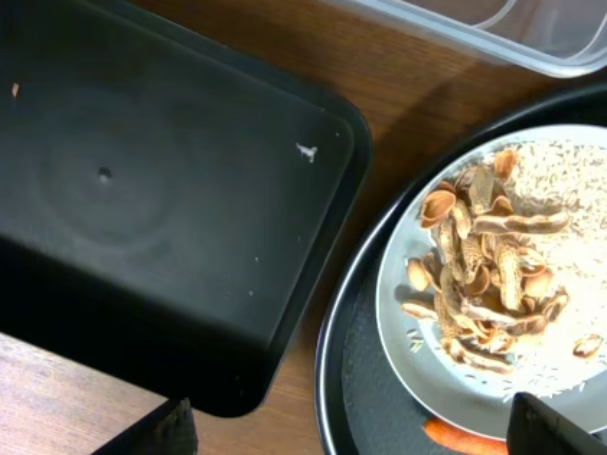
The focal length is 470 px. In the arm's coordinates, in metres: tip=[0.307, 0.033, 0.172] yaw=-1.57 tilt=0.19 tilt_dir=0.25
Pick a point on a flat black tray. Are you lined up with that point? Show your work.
Flat black tray: at (95, 182)
Spot straight below the gripper: (368, 236)
Error right in the image: about -0.157 m
Error up in the image: about 0.025 m
Image right, in the arm's axes = (cos(yaw), sin(yaw)) = (cos(-1.57), sin(-1.57)) = (0.001, -1.000)
Image up, in the arm's axes = (-sin(yaw), cos(yaw)) = (1.000, 0.001)
Move = error right * image right + error up * image up = -0.157 * (0.001, -1.000) + 0.025 * (1.000, 0.001) = (0.025, 0.157) m
New position = tip + move = (0.307, 0.033) + (0.025, 0.157) = (0.332, 0.190) m
Distance to move = sqrt(0.025^2 + 0.157^2) = 0.159 m
Lined up (within 0.02 m)? 0.159 >= 0.02, so no
